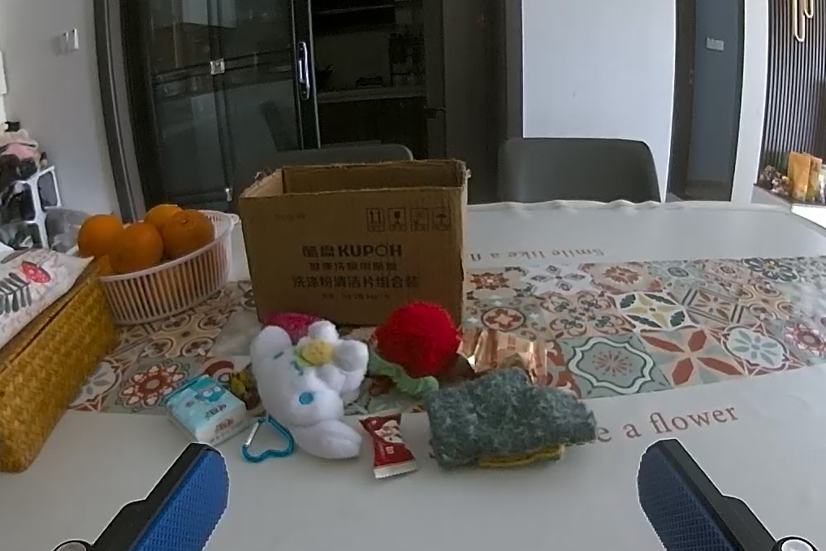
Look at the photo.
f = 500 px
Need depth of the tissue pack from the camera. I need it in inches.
14.8 in
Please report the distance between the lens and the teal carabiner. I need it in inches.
14.9 in
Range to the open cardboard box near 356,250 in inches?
19.5 in
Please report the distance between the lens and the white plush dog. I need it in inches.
14.8 in
